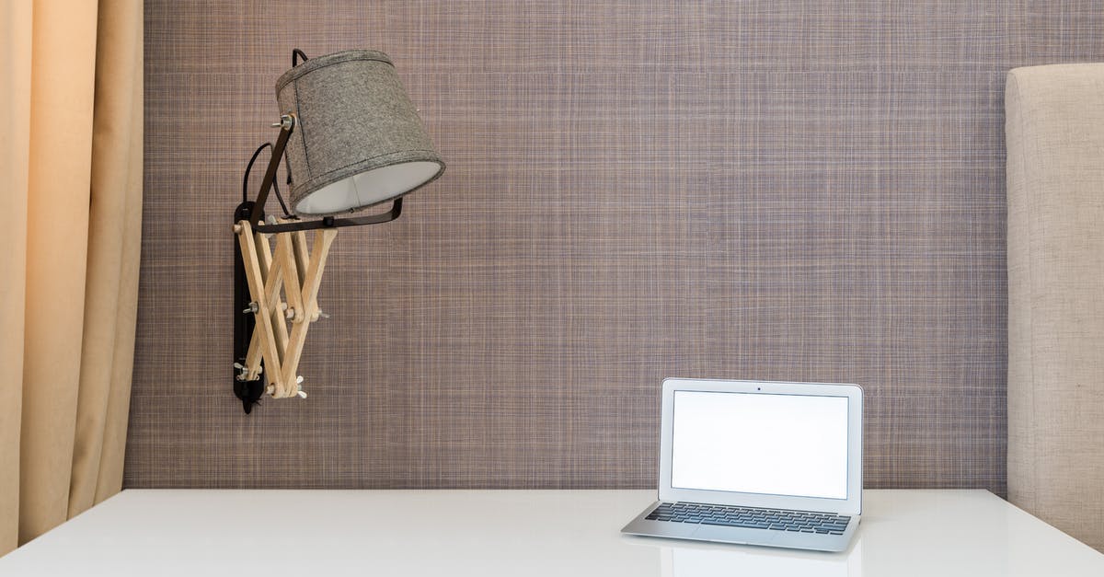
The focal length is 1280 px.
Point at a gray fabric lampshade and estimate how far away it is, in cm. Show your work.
Pixel: (351, 133)
Edges: (322, 56), (377, 202)
Span in pixels = √((377 − 322)² + (202 − 56)²) = 156 px
Physical span ≈ 21.7 cm
Depth = focal length × physical span ÷ span in pixels = 1280 × 21.7 ÷ 156 = 178.1 cm
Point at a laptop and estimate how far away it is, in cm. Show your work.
Pixel: (758, 463)
Edges: (659, 467), (860, 459)
Span in pixels = √((860 − 659)² + (467 − 459)²) = 201 px
Physical span ≈ 30.1 cm
Depth = focal length × physical span ÷ span in pixels = 1280 × 30.1 ÷ 201 = 191.7 cm
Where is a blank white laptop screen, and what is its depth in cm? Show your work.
Pixel: (760, 444)
Edges: (672, 437), (845, 450)
Span in pixels = √((845 − 672)² + (450 − 437)²) = 173 px
Physical span ≈ 26.3 cm
Depth = focal length × physical span ÷ span in pixels = 1280 × 26.3 ÷ 173 = 194.6 cm
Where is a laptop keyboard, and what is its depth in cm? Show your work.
Pixel: (751, 518)
Edges: (651, 512), (845, 525)
Span in pixels = √((845 − 651)² + (525 − 512)²) = 194 px
Physical span ≈ 28.1 cm
Depth = focal length × physical span ÷ span in pixels = 1280 × 28.1 ÷ 194 = 185.4 cm
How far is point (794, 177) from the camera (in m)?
2.131
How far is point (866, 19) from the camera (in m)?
2.132
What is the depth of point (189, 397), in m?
2.133
